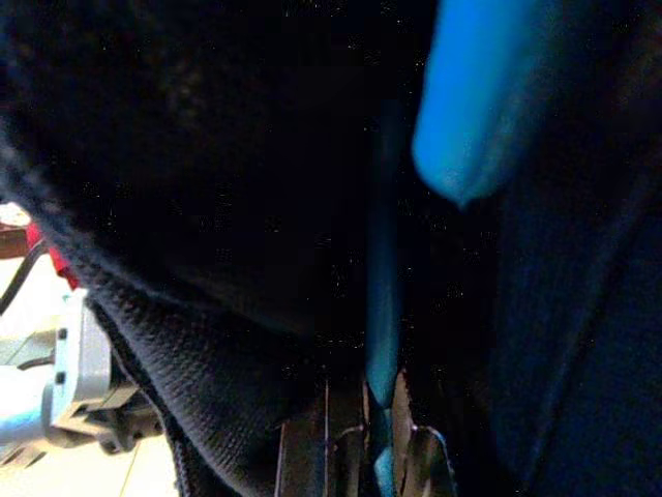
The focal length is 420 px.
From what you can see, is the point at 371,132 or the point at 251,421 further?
the point at 251,421

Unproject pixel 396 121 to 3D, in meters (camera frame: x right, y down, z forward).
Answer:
(0.009, -0.016, 0.055)

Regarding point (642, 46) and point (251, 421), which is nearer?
point (642, 46)

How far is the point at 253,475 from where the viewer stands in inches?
3.05

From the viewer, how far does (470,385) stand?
0.066 m

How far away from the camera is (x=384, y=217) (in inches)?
2.44

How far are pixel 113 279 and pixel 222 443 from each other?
0.125ft

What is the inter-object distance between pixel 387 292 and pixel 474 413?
0.023 meters

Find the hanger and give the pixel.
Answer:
[382,312]

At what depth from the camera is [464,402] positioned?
6.6cm

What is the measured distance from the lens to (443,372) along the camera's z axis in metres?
0.069

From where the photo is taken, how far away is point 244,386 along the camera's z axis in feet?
0.253

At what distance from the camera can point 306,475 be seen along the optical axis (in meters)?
0.062

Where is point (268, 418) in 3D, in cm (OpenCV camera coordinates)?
(-1.1, 3.2, 7.5)

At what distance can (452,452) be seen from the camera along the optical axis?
0.063 metres
